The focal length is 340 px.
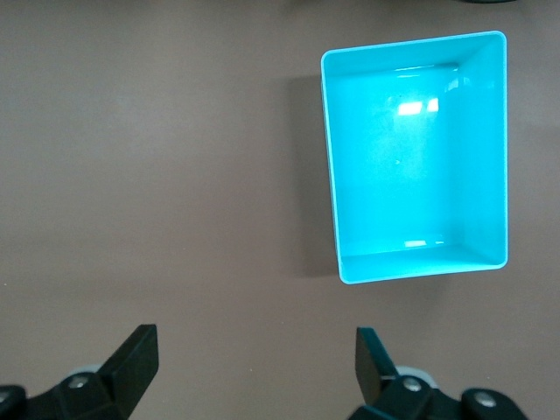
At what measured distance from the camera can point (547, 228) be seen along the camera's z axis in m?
0.573

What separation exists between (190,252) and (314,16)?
0.438m

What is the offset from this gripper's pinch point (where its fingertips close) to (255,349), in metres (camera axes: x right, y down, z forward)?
(-0.038, 0.191, 0.449)

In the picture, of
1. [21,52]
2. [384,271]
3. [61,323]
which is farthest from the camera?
[61,323]

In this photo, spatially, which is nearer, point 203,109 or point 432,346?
point 203,109

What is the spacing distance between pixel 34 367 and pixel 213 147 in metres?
0.530

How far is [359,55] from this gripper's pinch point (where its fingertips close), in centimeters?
42.1

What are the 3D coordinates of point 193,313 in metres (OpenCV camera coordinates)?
(-0.158, 0.183, 0.604)

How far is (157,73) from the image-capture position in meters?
0.545

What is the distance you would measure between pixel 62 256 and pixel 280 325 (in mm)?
405

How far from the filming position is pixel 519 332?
60.0cm

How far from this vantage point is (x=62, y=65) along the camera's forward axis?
546 mm

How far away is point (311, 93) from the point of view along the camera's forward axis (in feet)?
1.794

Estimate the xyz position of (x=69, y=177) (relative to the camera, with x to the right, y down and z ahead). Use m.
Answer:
(-0.362, -0.058, 0.572)

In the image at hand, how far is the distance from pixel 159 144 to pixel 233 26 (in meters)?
0.223

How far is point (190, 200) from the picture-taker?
0.575m

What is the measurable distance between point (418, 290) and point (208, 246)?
37.5 cm

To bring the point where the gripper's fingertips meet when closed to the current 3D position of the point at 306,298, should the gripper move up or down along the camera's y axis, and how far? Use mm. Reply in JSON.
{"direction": "down", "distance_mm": 94}

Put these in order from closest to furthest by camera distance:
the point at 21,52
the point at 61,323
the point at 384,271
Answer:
the point at 384,271 → the point at 21,52 → the point at 61,323

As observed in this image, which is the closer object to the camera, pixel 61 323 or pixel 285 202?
pixel 285 202

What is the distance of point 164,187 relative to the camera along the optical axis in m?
0.572

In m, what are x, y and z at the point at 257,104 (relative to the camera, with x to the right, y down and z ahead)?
(-0.040, -0.174, 0.550)

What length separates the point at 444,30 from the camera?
53.0cm

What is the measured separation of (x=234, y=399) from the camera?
628 millimetres

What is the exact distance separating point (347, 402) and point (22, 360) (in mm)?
608

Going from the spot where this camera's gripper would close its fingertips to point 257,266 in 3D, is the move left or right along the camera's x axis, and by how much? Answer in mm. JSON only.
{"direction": "left", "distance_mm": 32}

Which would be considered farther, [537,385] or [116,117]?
[537,385]
